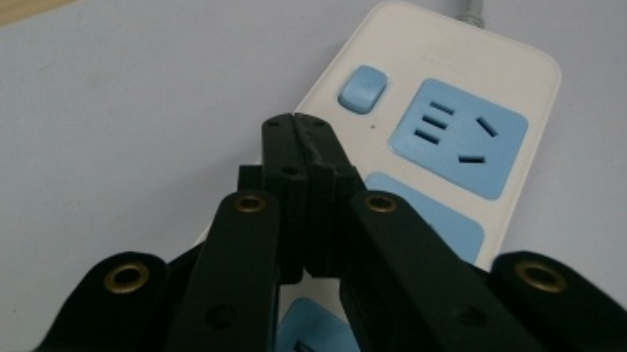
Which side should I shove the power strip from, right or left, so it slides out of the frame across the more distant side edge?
right
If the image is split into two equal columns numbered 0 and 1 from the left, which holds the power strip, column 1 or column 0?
column 1
